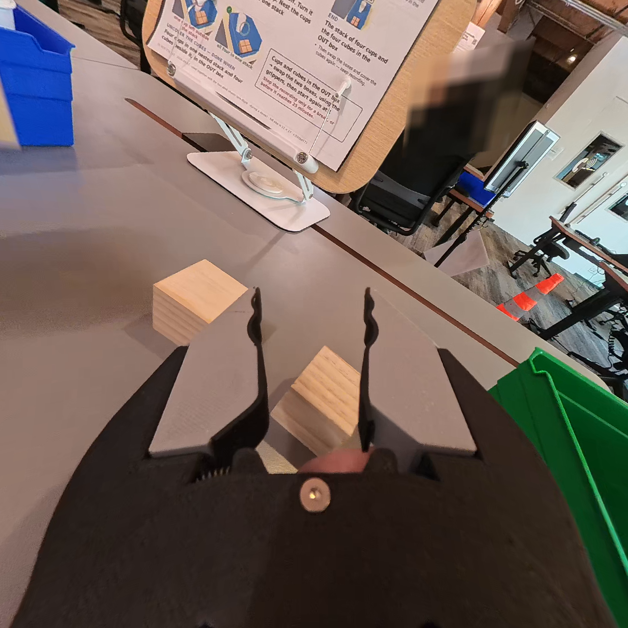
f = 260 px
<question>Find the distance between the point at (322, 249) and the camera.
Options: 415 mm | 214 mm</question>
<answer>415 mm</answer>
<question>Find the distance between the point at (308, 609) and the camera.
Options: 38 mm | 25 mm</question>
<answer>38 mm</answer>
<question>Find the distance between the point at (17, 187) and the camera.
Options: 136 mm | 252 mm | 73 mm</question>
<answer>252 mm</answer>
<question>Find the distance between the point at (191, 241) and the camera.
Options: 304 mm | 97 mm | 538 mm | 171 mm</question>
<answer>304 mm</answer>
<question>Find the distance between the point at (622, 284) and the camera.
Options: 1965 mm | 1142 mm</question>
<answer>1965 mm</answer>
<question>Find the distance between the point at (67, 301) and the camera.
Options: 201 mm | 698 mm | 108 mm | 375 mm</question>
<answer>201 mm</answer>
